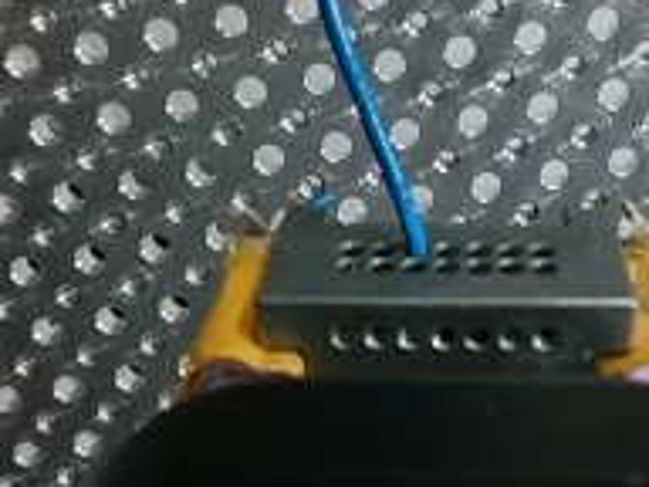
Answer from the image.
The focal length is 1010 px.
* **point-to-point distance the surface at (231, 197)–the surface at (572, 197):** 3.9 inches.
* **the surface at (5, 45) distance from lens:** 11.5 inches.
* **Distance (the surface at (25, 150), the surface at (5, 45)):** 1.2 inches.
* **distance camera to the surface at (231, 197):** 11.8 inches.
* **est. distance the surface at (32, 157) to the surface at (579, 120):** 6.2 inches.
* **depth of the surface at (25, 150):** 11.9 inches.
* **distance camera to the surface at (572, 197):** 11.2 inches.
